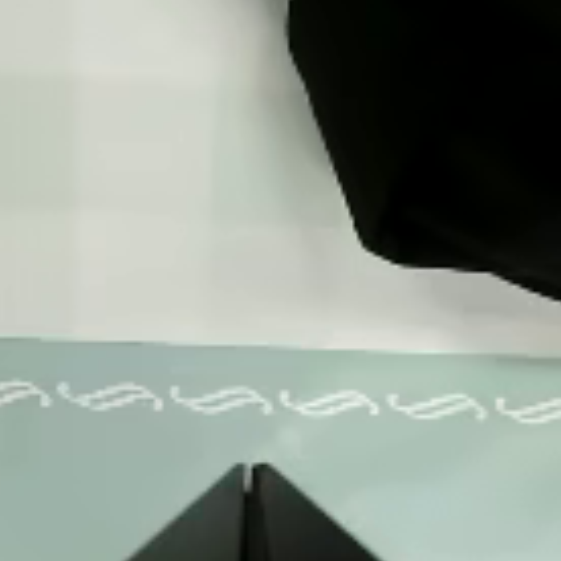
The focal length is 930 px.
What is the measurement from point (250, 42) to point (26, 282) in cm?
10.3

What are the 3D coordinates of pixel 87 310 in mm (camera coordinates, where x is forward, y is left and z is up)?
(302, 63, -10)

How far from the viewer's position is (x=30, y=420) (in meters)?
0.311

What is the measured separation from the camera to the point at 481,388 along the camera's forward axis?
1.061 feet

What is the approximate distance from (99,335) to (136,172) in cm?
5.6

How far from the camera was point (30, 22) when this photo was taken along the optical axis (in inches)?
10.71

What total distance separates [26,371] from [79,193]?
6.3 cm

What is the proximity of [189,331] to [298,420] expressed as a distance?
0.163 feet

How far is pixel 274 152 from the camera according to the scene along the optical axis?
0.292 metres

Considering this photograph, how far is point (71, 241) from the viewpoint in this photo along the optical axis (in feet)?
0.965

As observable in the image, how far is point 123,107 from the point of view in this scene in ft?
0.927

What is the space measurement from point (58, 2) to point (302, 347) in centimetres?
13.3

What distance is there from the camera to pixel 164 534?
15.2cm

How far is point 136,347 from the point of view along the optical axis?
1.006 ft

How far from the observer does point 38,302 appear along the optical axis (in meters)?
0.299

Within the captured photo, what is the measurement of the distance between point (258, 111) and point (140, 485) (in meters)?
0.135

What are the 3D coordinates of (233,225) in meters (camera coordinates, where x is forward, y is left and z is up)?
(0.298, 0.015, 0.018)

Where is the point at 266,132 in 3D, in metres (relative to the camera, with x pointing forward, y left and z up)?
(0.289, 0.004, 0.046)
